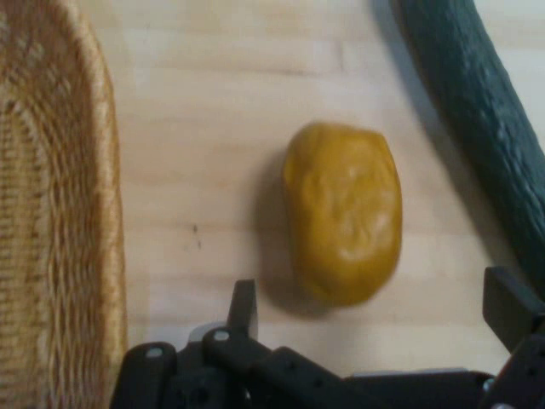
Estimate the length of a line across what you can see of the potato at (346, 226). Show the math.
True size ≈ 8.7 cm
Edge pixels: (333, 123), (357, 304)
Size in the image = √((357 - 333)² + (304 - 123)²) = 183 px
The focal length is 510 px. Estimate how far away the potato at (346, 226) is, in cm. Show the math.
Distance from the camera = focal length × true size / size in the image = 510 × 8.7 / 183 = 24.2 cm
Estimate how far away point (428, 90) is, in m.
0.312
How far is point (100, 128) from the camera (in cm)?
20.6
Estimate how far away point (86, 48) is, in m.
0.215
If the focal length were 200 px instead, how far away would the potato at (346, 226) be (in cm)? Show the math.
Distance from the camera = focal length × true size / size in the image = 200 × 8.7 / 183 = 9.5 cm
